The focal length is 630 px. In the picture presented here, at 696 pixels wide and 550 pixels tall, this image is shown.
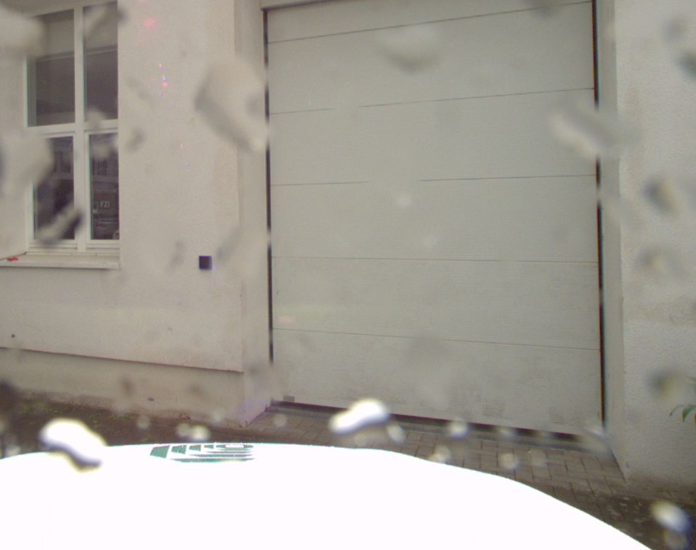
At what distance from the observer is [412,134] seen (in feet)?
17.2

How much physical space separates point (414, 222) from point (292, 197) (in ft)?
3.38

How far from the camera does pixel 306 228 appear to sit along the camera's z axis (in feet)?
18.0

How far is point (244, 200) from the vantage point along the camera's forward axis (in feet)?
16.5

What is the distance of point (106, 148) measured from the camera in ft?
19.1

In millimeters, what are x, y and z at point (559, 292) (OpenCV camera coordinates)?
(1453, 103, 5132)

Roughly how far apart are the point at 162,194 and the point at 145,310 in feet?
3.17

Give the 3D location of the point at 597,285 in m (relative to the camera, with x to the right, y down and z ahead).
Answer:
(1.64, 0.05, 4.94)

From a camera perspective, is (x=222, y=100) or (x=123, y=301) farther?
(x=123, y=301)

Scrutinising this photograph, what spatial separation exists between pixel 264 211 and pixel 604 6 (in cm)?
280

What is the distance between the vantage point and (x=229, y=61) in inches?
186

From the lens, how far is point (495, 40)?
505 cm

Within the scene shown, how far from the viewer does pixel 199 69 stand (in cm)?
475

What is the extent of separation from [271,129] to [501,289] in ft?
7.29

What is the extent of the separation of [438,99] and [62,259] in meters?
3.47

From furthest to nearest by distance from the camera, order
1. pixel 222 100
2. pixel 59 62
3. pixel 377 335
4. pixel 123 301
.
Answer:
pixel 59 62 → pixel 377 335 → pixel 123 301 → pixel 222 100

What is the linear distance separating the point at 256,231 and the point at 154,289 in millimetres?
992

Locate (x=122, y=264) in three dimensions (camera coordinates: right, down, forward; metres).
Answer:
(-1.86, -0.06, 5.02)

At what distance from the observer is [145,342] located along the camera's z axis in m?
4.94

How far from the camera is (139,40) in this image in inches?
191

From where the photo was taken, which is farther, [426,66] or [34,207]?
[34,207]

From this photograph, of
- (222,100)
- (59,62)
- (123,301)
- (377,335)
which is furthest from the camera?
(59,62)

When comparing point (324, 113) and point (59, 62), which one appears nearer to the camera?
point (324, 113)
